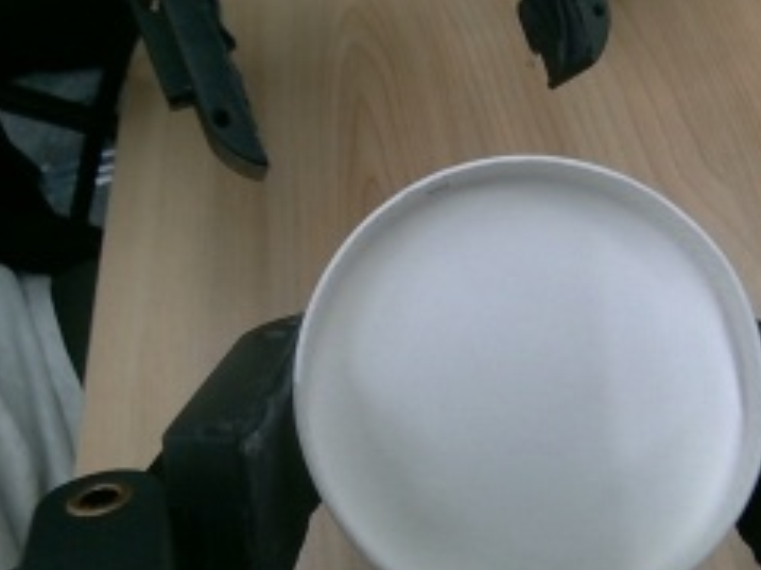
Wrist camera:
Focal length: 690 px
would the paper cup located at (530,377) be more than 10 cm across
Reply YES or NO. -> NO
